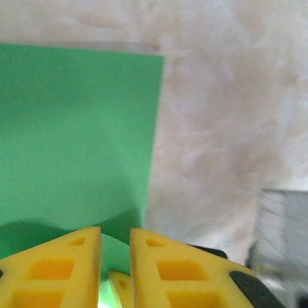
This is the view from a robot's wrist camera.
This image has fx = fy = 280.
The Euclidean distance from the gripper fingertips to the blurred grey block located at (293, 237) is 6 centimetres.
The lateral correction needed for the paper located at (61, 144) is to the left.
Only counting the approach direction, the paper located at (61, 144) is forward of the fingertip plane by 6 centimetres.
